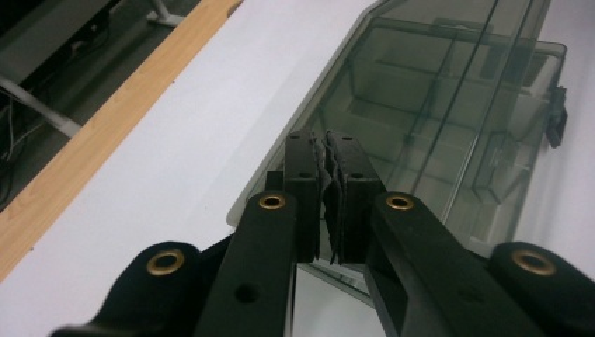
<question>Could you check which is nearer to the camera, the lid at pixel column 449, row 84 or the point at column 254, row 40? Reply in plain English.</question>
<answer>The lid at pixel column 449, row 84 is closer.</answer>
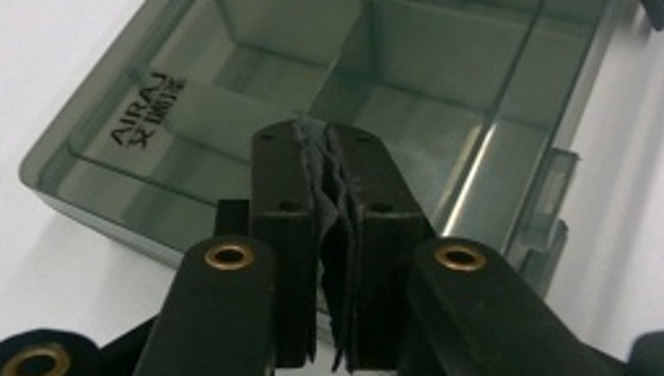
<question>Could you check which is nearer to the camera, the point at column 309, row 273 or the point at column 398, row 71? Reply in plain English.</question>
<answer>The point at column 309, row 273 is closer.</answer>
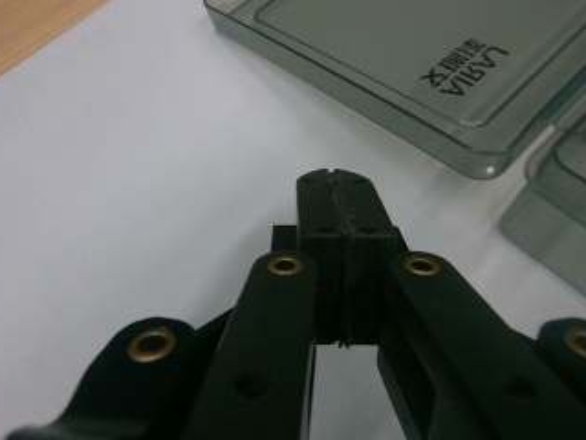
<question>Could you check which is nearer to the camera, the point at column 99, row 35 or the point at column 176, row 230? Reply in plain English.</question>
<answer>The point at column 176, row 230 is closer.</answer>
